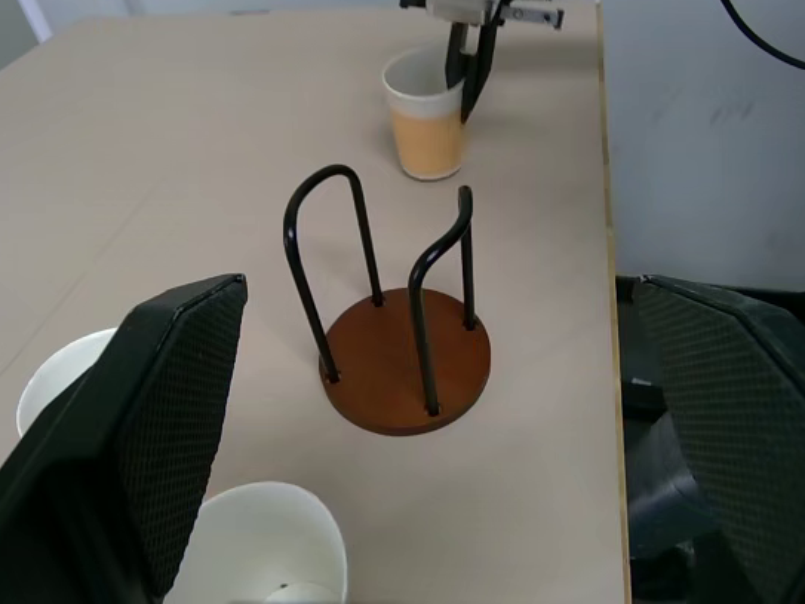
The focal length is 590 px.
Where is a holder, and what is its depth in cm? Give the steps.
Location: (399, 359)
Edges: (304, 308), (474, 288)
Apparent span = √((474 - 304)² + (308 - 288)²) = 171 px
Physical span ≈ 9.9 cm
Depth = focal length × physical span / apparent span = 590 × 9.9 / 171 = 34.2 cm
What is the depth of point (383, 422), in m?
0.322
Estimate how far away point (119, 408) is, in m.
0.062
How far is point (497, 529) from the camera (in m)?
0.280
